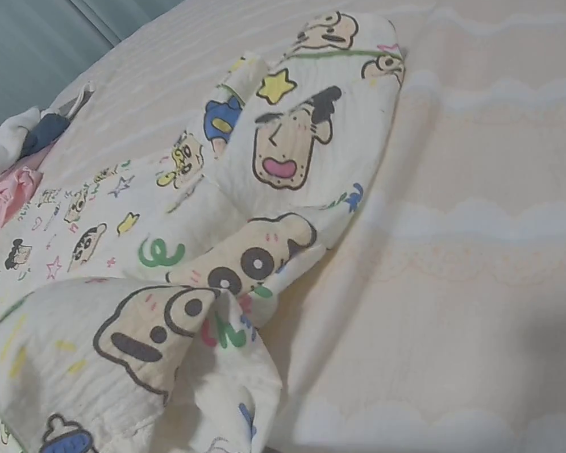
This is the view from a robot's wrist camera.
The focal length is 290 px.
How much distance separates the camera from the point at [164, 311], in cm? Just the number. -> 9.1
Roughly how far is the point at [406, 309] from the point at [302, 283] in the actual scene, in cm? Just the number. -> 4.2
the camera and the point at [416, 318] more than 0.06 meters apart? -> Yes
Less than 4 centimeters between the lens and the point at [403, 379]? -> No
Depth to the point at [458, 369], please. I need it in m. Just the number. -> 0.082
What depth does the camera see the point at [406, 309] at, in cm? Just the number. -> 10.0
